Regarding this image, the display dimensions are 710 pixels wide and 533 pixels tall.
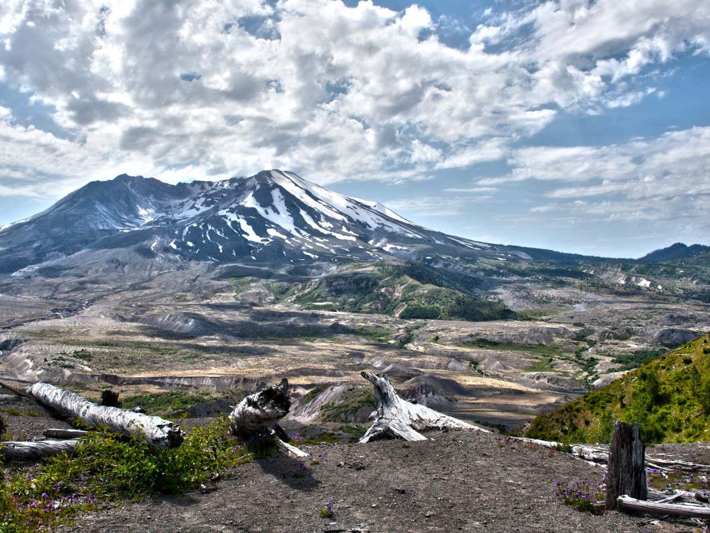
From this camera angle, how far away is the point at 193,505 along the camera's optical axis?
868 centimetres

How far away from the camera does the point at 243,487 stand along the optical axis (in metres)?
9.72

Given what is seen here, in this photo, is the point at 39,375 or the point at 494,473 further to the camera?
the point at 39,375

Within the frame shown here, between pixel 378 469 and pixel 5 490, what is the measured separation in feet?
23.7

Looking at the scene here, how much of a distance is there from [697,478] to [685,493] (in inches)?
89.0

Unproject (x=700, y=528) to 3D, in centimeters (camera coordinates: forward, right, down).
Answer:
(719, 528, 401)

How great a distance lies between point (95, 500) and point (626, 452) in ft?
31.4

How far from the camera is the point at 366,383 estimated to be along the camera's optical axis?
59.0 meters

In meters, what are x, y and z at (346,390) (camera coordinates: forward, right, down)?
(53.13, -1.01, 14.14)

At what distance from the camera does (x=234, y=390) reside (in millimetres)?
69005

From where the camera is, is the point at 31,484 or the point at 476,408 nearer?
the point at 31,484

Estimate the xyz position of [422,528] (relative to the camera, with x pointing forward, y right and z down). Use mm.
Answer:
(7832, 1128, 4406)

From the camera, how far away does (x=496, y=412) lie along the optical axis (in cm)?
6102

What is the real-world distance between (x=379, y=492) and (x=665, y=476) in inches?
243

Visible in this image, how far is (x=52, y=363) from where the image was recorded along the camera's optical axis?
77529 mm

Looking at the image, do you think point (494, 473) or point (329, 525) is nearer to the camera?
point (329, 525)

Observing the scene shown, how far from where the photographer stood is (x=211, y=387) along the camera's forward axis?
71966 millimetres

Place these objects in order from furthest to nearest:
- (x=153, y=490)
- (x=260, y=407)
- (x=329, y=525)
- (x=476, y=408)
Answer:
(x=476, y=408) → (x=260, y=407) → (x=153, y=490) → (x=329, y=525)

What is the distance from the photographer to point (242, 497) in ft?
29.9

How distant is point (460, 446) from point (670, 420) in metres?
12.5

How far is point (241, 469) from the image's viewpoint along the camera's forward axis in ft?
35.4

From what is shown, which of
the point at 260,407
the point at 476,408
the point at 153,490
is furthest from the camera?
the point at 476,408

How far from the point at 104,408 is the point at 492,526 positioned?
10.4m
